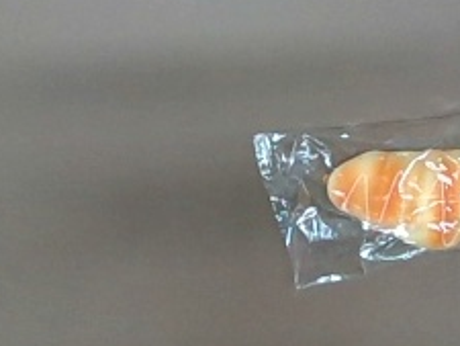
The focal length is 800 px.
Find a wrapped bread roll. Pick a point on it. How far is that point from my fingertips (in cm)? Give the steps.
Where the fingertips would meet: at (194, 335), depth ≈ 16.3 cm
Wrapped bread roll: at (430, 197), depth ≈ 48.2 cm
Forward = object depth - fingertip depth = 48.2 - 16.3 = 31.9 cm
Right of the fingertips ≈ 12.0 cm
Down from the fingertips ≈ 1.8 cm
Straight-line distance = √(forward² + right² + down²) = √(31.9² + 12.0² + 1.8²) = 34.1 cm
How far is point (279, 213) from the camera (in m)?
0.512
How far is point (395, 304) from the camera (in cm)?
53.2
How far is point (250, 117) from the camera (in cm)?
50.8
